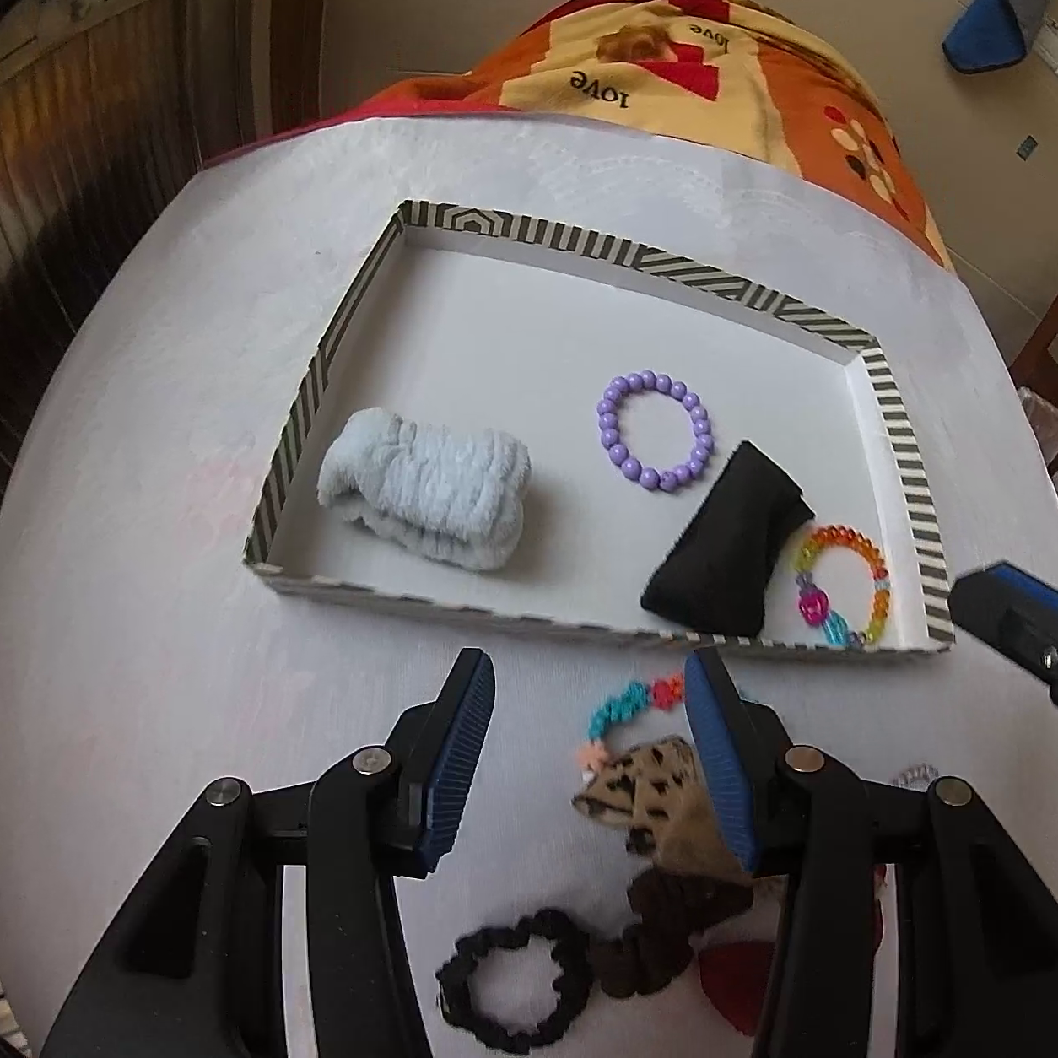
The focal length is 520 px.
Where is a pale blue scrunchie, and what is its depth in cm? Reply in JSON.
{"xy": [427, 489], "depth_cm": 17.9}
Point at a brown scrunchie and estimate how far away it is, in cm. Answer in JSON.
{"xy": [667, 932], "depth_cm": 14.3}
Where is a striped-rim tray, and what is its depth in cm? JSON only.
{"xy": [659, 270], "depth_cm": 29.3}
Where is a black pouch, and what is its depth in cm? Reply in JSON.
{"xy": [726, 544], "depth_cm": 20.7}
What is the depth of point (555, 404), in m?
0.256
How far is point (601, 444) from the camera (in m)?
0.253
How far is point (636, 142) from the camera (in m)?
0.315
